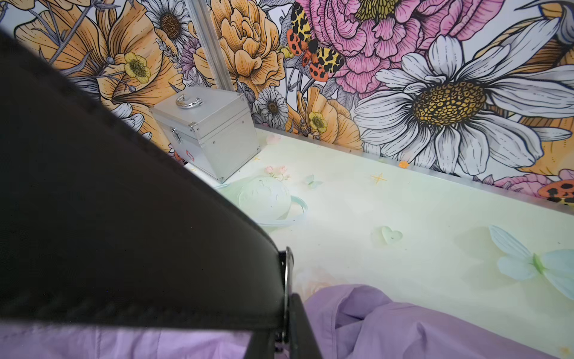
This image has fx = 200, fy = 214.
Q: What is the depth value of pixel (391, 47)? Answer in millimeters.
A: 365 millimeters
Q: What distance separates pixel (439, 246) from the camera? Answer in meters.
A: 0.33 meters
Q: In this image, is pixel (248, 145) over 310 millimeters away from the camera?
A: yes
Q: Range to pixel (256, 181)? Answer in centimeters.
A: 51 centimeters
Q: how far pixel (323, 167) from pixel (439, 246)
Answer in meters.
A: 0.27 meters
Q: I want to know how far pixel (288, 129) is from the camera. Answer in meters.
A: 0.67 meters
